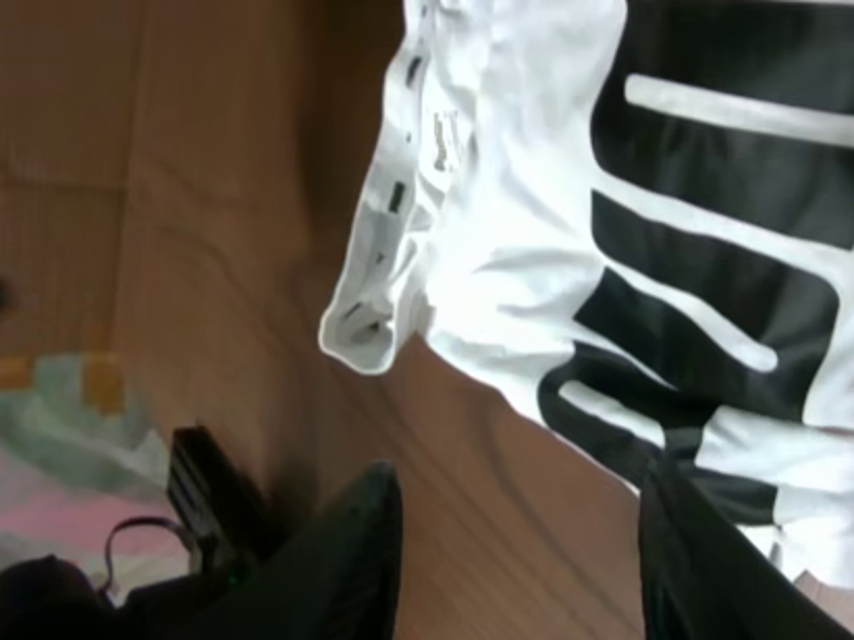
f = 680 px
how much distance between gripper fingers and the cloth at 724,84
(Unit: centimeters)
10.7
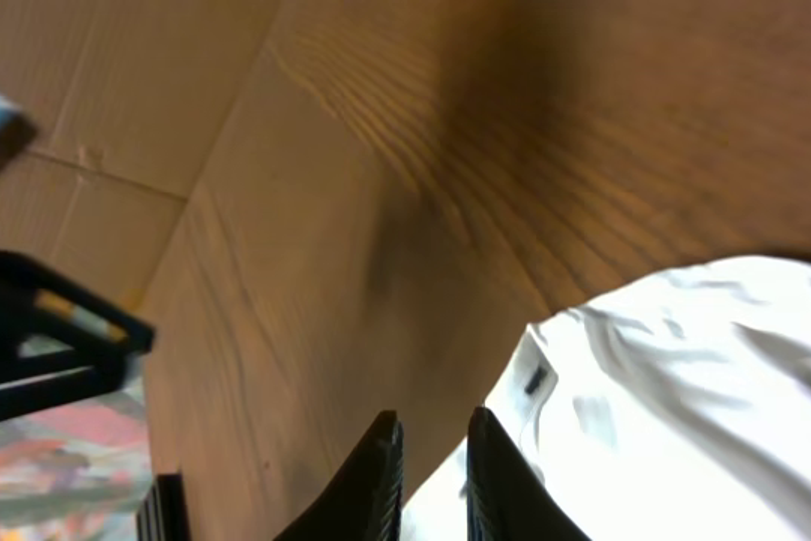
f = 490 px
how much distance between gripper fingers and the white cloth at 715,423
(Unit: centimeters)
12.3
